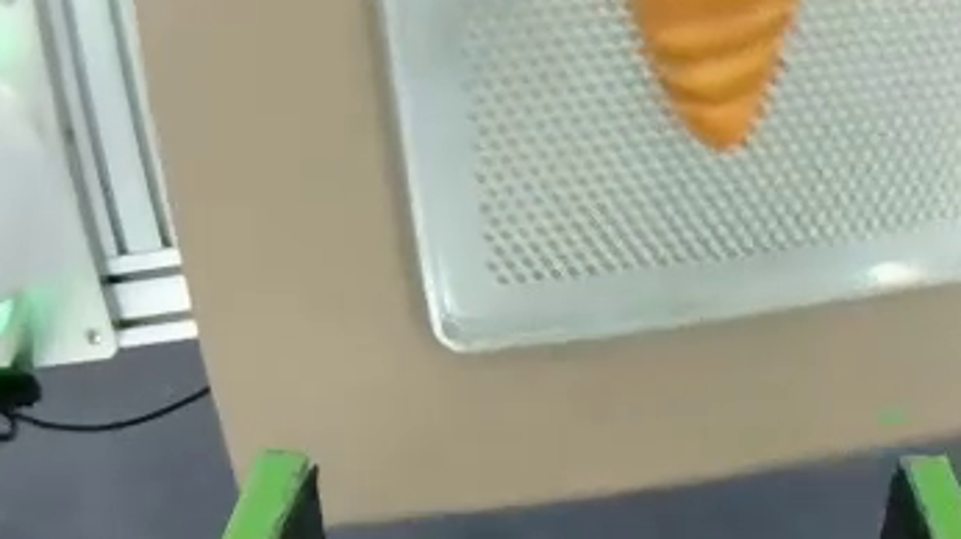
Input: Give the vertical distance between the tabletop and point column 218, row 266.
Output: About 0.000 m.
